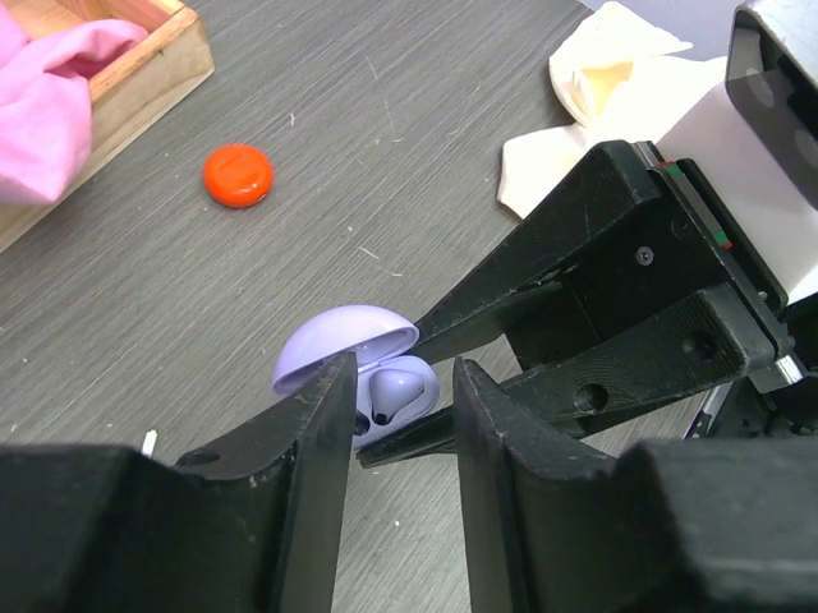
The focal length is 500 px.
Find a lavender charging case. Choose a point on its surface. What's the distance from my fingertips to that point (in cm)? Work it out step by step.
Where the fingertips would meet: at (401, 365), depth ≈ 14.9 cm
Lavender charging case: at (399, 388), depth ≈ 14.8 cm
Forward = object depth - fingertip depth = 14.8 - 14.9 = -0.1 cm
Right of the fingertips ≈ -0.1 cm
Down from the fingertips ≈ 0.7 cm
Total distance = sqrt(forward^2 + right^2 + down^2) = sqrt((-0.1)^2 + (-0.1)^2 + 0.7^2) = 0.7 cm
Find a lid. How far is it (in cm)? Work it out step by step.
Position in the image: (376, 332)
Opposite edges: (276, 363), (404, 318)
Size in the image = sqrt((404 - 276)^2 + (363 - 318)^2) = 136 px
Physical size ≈ 4.0 cm
Depth = focal length * physical size / size in the image = 500 * 4.0 / 136 = 14.7 cm
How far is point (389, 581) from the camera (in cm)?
29.9
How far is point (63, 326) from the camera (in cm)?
32.3
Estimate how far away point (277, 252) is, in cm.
36.6
